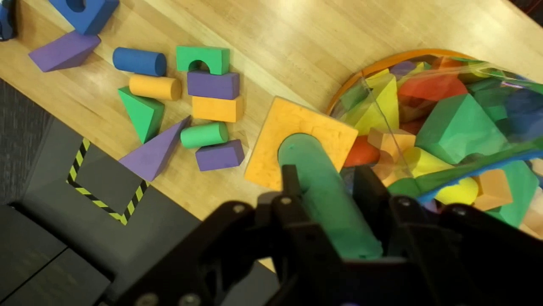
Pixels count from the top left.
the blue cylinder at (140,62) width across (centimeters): 3.8
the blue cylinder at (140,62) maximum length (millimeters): 84
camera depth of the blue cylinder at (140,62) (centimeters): 49.8
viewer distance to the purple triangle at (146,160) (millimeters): 564
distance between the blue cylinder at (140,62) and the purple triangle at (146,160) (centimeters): 17.3
